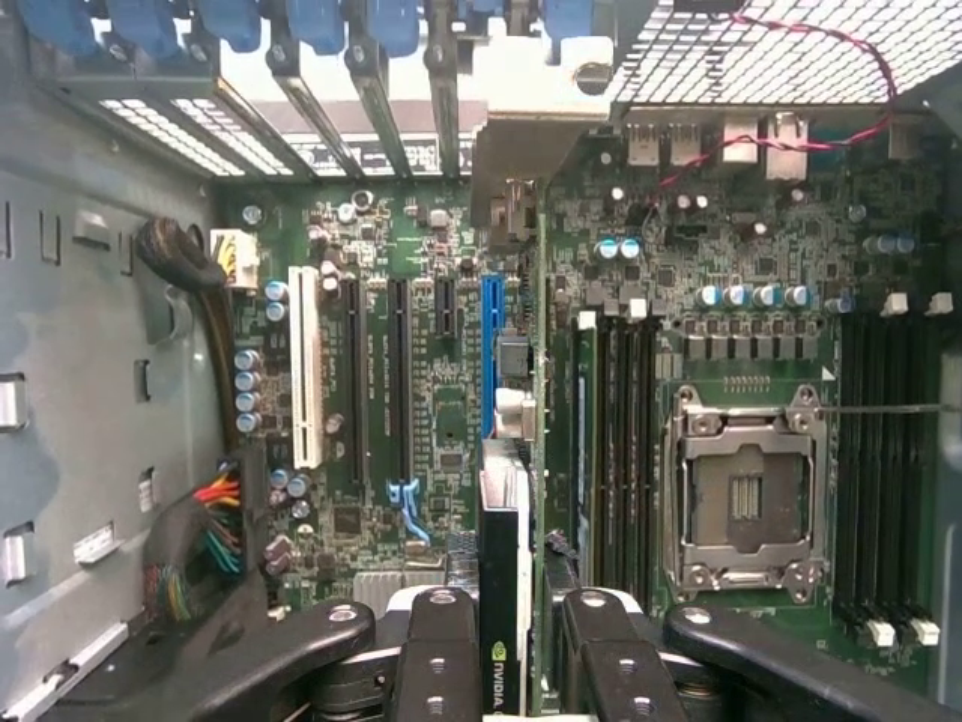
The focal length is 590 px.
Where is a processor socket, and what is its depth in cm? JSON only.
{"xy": [744, 482], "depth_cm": 26.9}
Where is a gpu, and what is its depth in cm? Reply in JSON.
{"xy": [499, 555], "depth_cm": 12.2}
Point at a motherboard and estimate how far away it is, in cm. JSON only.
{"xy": [406, 256], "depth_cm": 26.2}
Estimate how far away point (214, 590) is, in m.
0.223
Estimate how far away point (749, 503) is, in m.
0.270
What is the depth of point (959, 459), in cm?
26.4
